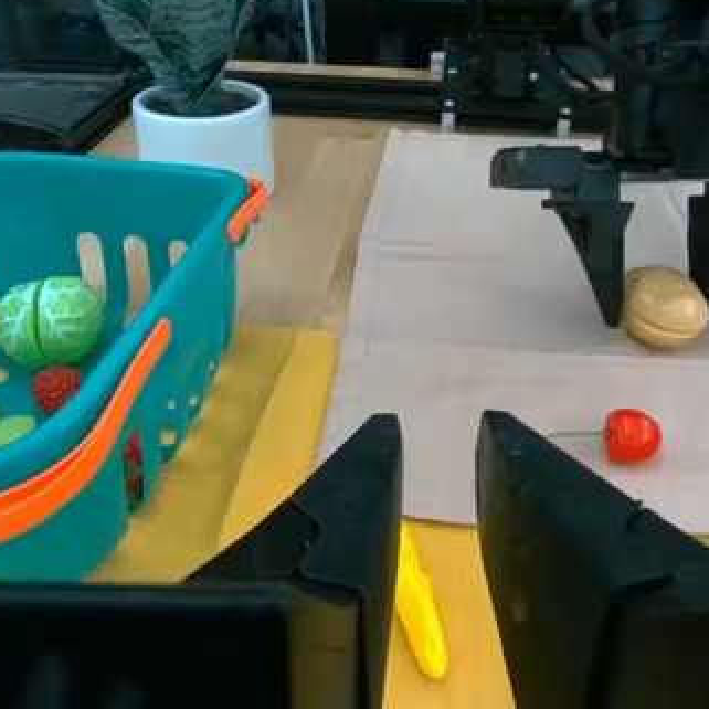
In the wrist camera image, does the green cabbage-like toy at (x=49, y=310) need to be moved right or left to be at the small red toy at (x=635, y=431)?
Right

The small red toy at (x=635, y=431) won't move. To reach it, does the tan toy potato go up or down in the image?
Down

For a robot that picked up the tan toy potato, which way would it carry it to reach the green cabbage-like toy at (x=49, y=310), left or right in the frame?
Left

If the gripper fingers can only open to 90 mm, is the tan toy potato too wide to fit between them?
Nope

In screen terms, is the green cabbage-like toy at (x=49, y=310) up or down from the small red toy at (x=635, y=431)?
Up

